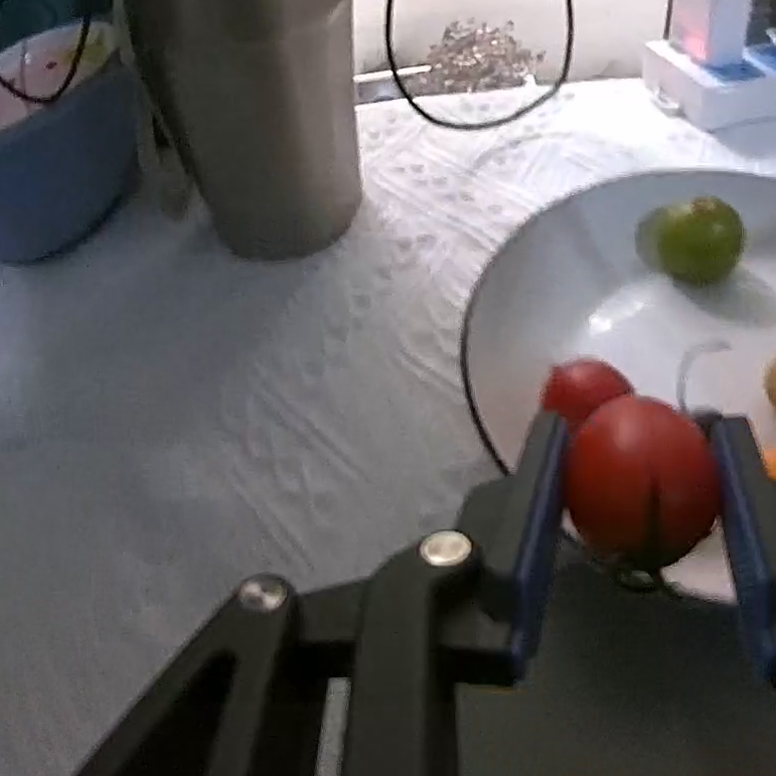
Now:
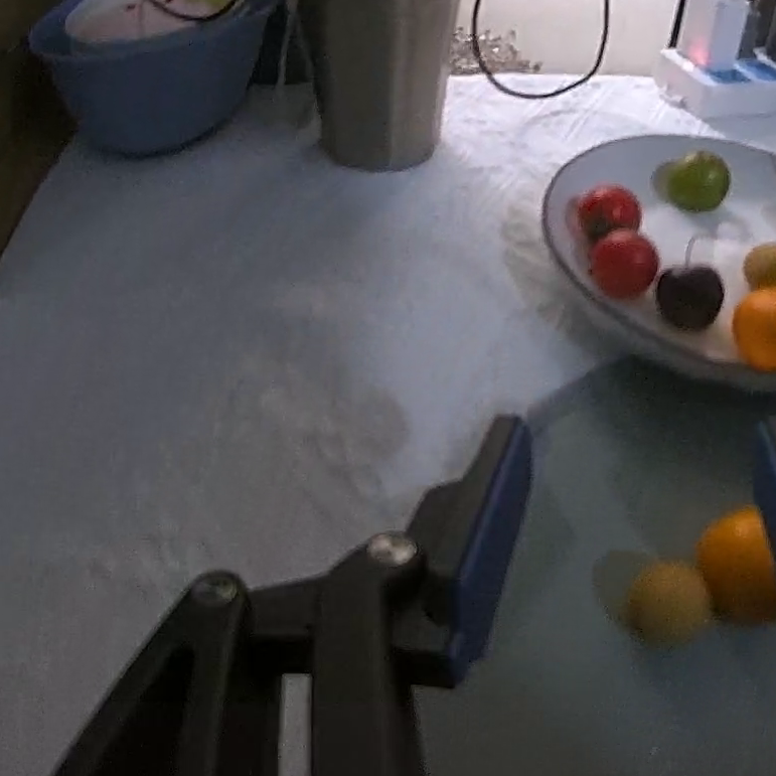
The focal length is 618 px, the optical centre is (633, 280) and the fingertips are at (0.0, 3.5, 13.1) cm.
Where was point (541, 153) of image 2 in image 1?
[489, 207]
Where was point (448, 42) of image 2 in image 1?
[345, 72]
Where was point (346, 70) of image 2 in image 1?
[211, 132]
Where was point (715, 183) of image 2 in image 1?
[723, 240]
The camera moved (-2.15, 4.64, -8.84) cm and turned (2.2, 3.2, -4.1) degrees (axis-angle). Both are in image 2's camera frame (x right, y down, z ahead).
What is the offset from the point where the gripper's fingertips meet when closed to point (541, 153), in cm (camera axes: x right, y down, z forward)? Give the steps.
Match in image 1: (489, 207)
Lens distortion: small
With the camera's turn undone = (489, 207) rotated by (-2.2, -3.2, 4.1) degrees = (458, 219)
Disparity in x = 458 - 541 = -83 px
Pixels from centre = 458 - 633 = -175 px
Depth = (focal length * move right - pixels from centre * move ahead) / disparity = (618 * (-2.15) - (-175) * (-8.84)) / (-83) = (-1328.7 - 1547) / (-83) = -2875.7 / (-83) = 34.6 cm
Right of the camera ~ -5.2 cm
Down from the camera ~ -7.3 cm
Offset = (right, down, depth) - fingertips = (-5.2, -7.3, 34.6) - (0.0, 3.5, 13.1) = (-5.2, -10.8, 21.5) cm
Between the fingers? no
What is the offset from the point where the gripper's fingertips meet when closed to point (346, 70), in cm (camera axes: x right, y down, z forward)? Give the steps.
Match in image 1: (211, 132)
Lens distortion: too large to triangulate
Estimated depth ~ 26.6 cm
Right of the camera ~ -14.0 cm
Down from the camera ~ -10.3 cm
Offset = (right, down, depth) - fingertips = (-14.0, -10.3, 26.6) - (0.0, 3.5, 13.1) = (-14.0, -13.8, 13.5) cm
Between the fingers? no
